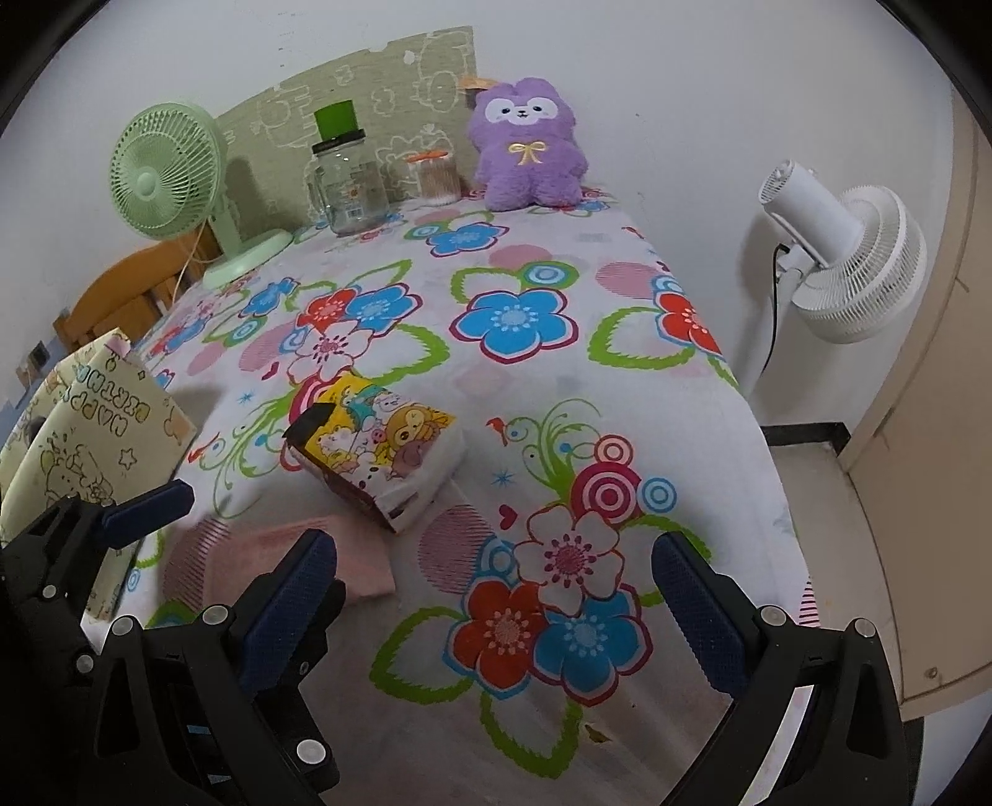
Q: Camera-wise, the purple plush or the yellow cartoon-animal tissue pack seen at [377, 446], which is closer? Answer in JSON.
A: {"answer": "yellow cartoon-animal tissue pack"}
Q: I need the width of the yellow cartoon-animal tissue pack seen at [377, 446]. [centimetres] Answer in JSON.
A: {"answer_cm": 5.0}
